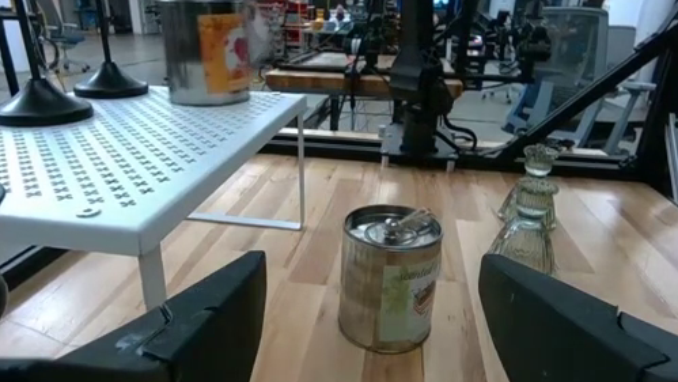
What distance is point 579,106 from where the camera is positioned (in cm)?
69.5

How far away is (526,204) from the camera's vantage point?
414 millimetres

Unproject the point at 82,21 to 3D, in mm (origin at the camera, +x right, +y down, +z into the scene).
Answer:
(-2247, -1484, 3852)

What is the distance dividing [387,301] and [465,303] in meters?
0.113

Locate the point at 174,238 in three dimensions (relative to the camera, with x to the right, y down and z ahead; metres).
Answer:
(-0.178, 0.052, 0.474)

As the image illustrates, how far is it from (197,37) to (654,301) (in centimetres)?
48.2

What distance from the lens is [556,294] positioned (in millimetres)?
82

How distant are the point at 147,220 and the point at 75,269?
0.279 metres

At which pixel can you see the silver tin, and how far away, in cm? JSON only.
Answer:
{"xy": [391, 279], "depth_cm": 30.5}

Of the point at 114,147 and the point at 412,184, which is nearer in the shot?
the point at 114,147

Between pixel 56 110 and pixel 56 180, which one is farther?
pixel 56 110

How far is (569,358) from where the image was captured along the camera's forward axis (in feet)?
0.237

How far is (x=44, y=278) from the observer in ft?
1.292

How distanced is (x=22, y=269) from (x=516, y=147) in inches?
27.26

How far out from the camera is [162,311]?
72 millimetres

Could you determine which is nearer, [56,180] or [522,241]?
[56,180]

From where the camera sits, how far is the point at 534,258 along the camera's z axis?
419 millimetres

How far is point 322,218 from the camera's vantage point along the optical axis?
1.765ft
